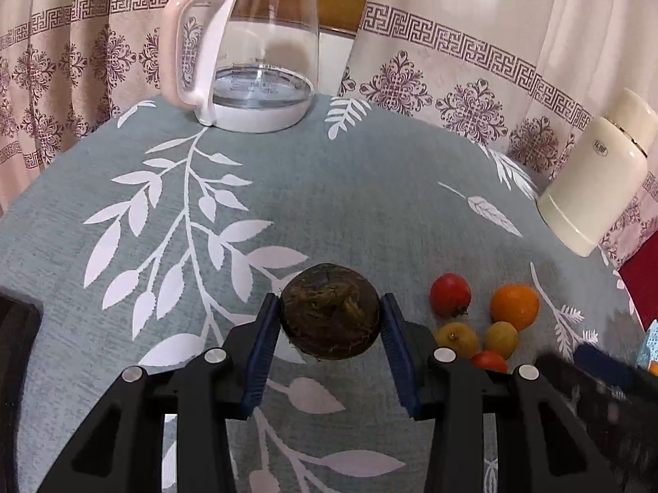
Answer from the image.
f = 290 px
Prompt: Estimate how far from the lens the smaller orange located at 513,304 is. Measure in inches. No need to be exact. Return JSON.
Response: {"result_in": 7}

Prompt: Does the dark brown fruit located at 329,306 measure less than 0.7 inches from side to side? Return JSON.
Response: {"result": false}

